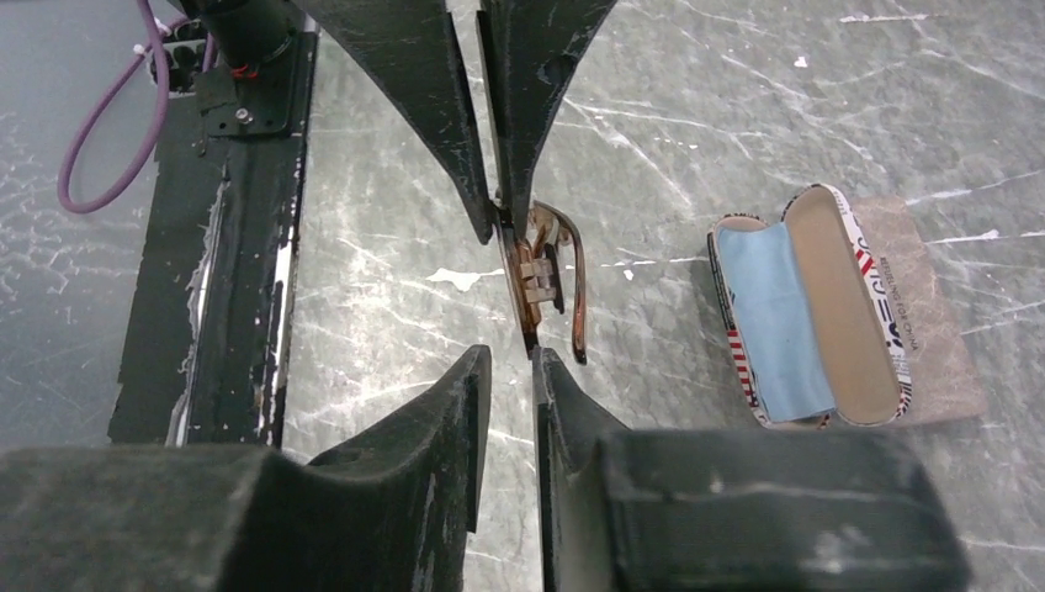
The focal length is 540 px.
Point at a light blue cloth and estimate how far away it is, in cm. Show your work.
Pixel: (756, 253)
Edges: (740, 329), (809, 311)
Size in the image = sqrt((809 - 740)**2 + (329 - 311)**2) = 71 px
Real size ~ 5.1 cm
Depth = focal length * real size / size in the image = 540 * 5.1 / 71 = 38.8 cm
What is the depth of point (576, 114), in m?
0.46
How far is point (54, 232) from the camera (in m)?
0.43
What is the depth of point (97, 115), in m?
0.47
